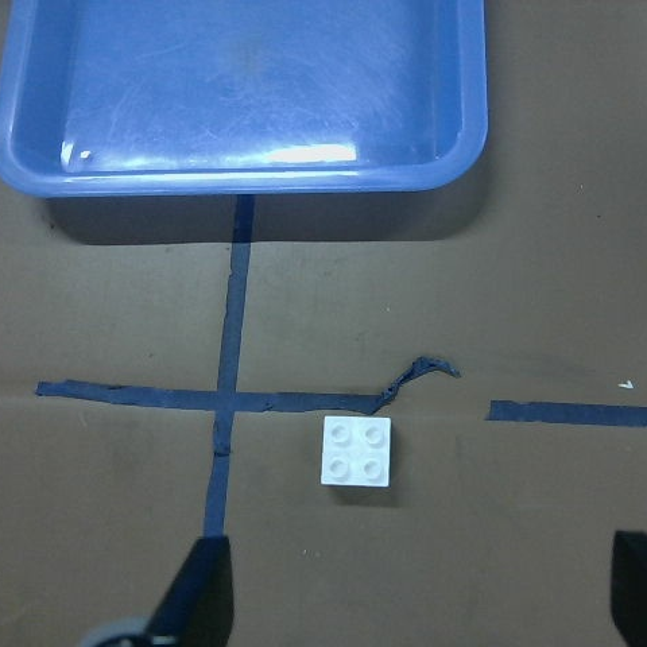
[request] The tray seen at x=235, y=95 — how far ahead of the fingertips along the approach axis?
[reply] 22.0 centimetres.
[request] what in-plane offset gets the end effector aligned with the tray seen at x=235, y=95 in the wrist cam view
[reply] 9.3 centimetres left, 17.2 centimetres up.
